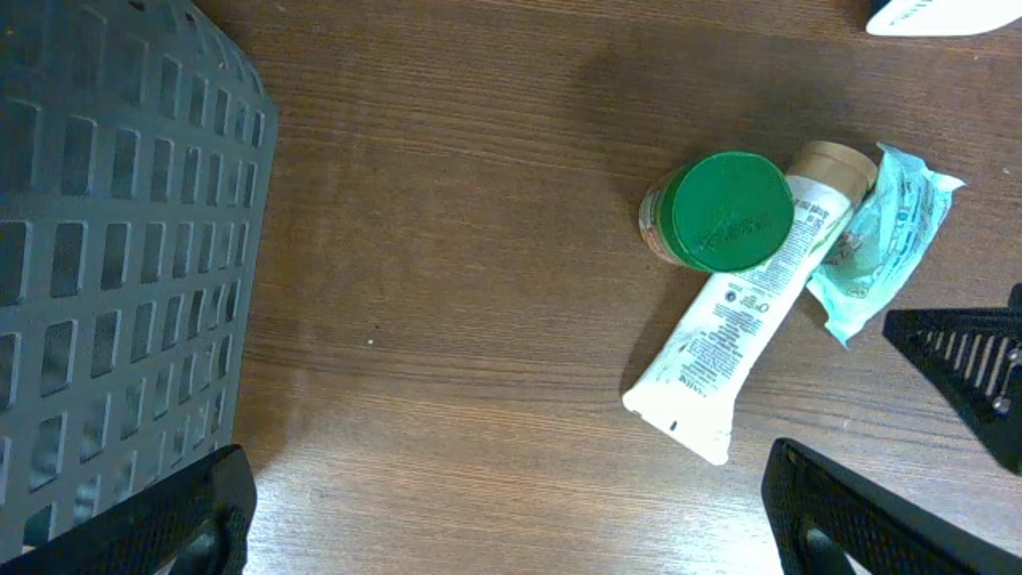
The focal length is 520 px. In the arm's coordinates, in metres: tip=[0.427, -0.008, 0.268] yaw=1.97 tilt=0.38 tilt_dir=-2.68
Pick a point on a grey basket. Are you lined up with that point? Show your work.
Grey basket: pixel (139, 114)
Where the gripper would land: (521, 307)
Offset right in the image ≈ -0.151 m
Offset up in the image ≈ 0.093 m
Image right, in the arm's axes = (cos(yaw), sin(yaw)) = (cos(1.97), sin(1.97)) = (-0.389, 0.921)
Image up, in the arm's axes = (-sin(yaw), cos(yaw)) = (-0.921, -0.389)
Move = offset right × image right + offset up × image up = -0.151 × (-0.389, 0.921) + 0.093 × (-0.921, -0.389) = (-0.027, -0.175) m
Goal = tip + move = (0.427, -0.008) + (-0.027, -0.175) = (0.400, -0.183) m
Length of the move = √((-0.027)² + (-0.175)²) = 0.177 m
Lined up (within 0.02 m)? 0.177 ≥ 0.02, so no
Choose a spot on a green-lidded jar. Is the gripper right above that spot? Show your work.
Green-lidded jar: pixel (719, 208)
Where the gripper would land: (521, 307)
Offset right in the image ≈ 0.105 m
Offset up in the image ≈ 0.064 m
Image right, in the arm's axes = (cos(yaw), sin(yaw)) = (cos(1.97), sin(1.97)) = (-0.389, 0.921)
Image up, in the arm's axes = (-sin(yaw), cos(yaw)) = (-0.921, -0.389)
Move = offset right × image right + offset up × image up = 0.105 × (-0.389, 0.921) + 0.064 × (-0.921, -0.389) = (-0.100, 0.072) m
Goal = tip + move = (0.427, -0.008) + (-0.100, 0.072) = (0.327, 0.064) m
Length of the move = √((-0.100)² + 0.072²) = 0.123 m
Lined up (within 0.02 m)? 0.123 ≥ 0.02, so no
